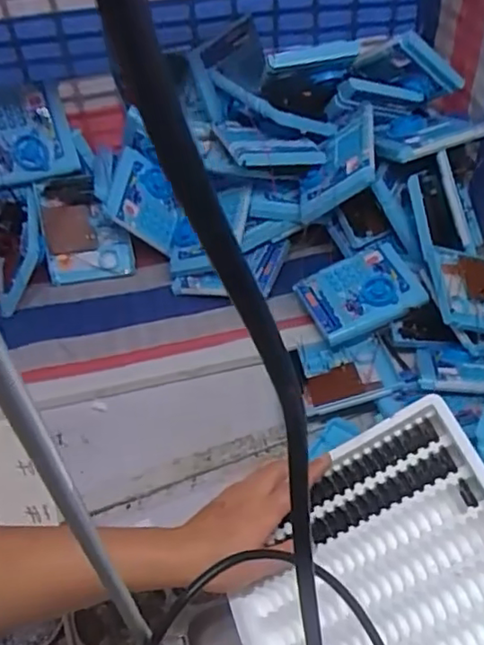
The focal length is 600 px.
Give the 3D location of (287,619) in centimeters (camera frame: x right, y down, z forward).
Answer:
(4.1, 26.0, 49.4)

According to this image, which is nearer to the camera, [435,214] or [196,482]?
[196,482]

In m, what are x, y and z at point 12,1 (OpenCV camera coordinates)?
(-0.314, -0.436, 0.937)

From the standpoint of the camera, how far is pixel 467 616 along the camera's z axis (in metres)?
0.424

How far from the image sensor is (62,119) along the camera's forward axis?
1014 millimetres

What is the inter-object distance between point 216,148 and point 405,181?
292 millimetres

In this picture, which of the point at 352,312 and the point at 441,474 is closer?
the point at 441,474

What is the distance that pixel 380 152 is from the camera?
915 millimetres

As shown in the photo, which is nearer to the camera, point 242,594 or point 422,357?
point 242,594

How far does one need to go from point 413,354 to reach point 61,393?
20.31 inches

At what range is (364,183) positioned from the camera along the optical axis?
879mm

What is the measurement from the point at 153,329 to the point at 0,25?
18.43 inches

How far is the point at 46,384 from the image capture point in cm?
87.5

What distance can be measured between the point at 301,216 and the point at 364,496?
0.539 meters

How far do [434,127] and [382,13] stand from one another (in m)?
0.238

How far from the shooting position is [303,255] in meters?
1.060

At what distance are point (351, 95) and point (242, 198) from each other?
8.84 inches

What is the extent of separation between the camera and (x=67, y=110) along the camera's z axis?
1.044 meters

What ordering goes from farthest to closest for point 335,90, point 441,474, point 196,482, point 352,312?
point 335,90
point 352,312
point 196,482
point 441,474

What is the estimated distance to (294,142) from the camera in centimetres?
93.8

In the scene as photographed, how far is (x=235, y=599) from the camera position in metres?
0.510

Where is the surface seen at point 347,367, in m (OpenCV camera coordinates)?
(0.153, 0.069, 0.848)

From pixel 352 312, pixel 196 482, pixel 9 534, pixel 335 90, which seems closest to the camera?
pixel 9 534
